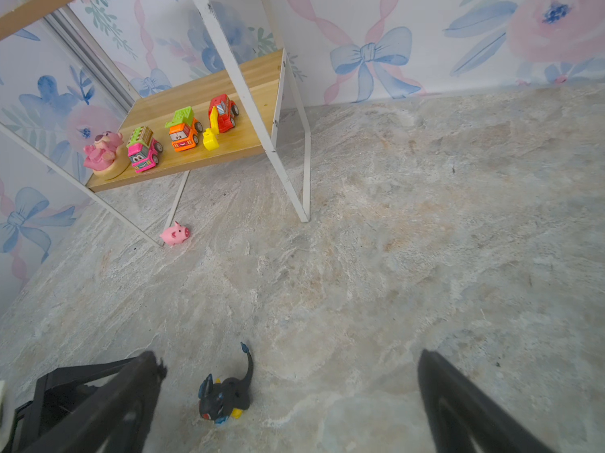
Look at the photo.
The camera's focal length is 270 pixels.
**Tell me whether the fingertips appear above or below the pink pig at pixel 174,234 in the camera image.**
below

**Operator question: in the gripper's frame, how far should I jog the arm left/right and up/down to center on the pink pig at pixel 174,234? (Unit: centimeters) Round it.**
20 centimeters left, 16 centimeters down

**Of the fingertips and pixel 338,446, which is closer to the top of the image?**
the fingertips

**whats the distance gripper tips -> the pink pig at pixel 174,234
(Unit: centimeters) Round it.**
~44 centimeters

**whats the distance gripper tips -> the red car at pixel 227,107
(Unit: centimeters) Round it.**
~30 centimeters

